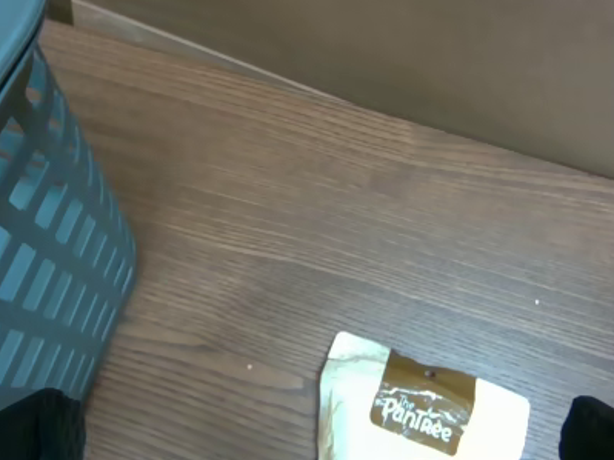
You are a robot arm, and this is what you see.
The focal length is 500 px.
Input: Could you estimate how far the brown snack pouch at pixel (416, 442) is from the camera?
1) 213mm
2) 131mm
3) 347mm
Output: 3)
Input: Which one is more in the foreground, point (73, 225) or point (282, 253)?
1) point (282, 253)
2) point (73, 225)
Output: 2)
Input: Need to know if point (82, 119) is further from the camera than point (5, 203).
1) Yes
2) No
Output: 1)
